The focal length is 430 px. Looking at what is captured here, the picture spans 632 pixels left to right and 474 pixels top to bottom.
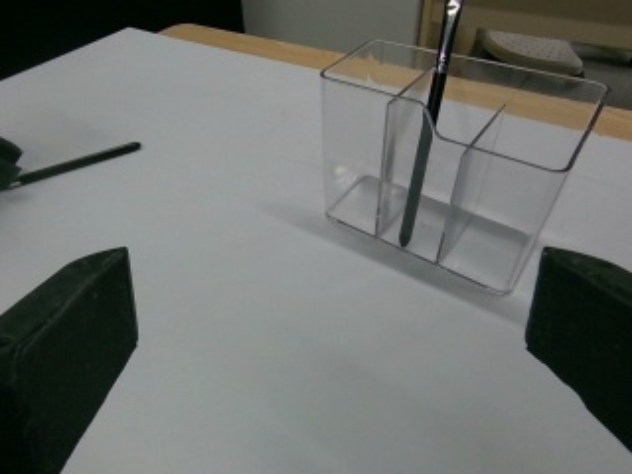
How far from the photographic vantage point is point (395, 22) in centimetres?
143.5

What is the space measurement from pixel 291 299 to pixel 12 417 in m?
0.195

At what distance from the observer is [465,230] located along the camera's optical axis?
232 millimetres

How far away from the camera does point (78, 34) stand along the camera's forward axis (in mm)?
1163

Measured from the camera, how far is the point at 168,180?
1.103 feet

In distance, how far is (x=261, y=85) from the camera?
45.1 cm

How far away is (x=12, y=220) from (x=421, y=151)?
295mm

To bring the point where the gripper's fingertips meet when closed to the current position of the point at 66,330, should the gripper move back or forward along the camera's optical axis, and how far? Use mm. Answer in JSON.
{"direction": "back", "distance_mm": 48}

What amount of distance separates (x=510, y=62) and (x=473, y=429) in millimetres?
1829

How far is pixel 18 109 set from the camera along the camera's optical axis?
0.439 m

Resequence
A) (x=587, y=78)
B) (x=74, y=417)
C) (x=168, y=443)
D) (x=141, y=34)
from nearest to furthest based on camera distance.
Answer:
(x=74, y=417) < (x=168, y=443) < (x=141, y=34) < (x=587, y=78)

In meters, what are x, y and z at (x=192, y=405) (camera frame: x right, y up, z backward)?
(-0.059, -0.081, -0.203)

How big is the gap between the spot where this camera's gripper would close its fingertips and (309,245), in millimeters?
166

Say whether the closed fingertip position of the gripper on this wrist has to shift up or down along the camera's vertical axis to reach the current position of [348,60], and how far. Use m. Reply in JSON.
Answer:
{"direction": "up", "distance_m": 0.107}

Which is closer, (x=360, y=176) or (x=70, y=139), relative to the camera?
(x=360, y=176)

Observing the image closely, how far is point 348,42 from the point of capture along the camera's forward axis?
1563 millimetres

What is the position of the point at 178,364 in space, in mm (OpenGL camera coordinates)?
(-71, -66, -219)

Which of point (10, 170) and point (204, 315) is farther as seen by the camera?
point (10, 170)

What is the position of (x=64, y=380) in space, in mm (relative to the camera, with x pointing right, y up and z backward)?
(-39, -22, -64)

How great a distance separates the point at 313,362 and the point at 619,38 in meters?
1.395

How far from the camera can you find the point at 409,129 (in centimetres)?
21.3

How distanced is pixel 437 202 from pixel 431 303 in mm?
56

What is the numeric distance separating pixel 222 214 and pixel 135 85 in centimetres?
26.1

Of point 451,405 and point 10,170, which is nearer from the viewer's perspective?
point 451,405

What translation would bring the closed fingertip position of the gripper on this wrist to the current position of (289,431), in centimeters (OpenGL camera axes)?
(-1.5, -8.2, -8.1)

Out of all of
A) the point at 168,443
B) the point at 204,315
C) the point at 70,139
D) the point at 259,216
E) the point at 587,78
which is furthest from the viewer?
the point at 587,78

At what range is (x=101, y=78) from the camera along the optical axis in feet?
1.591
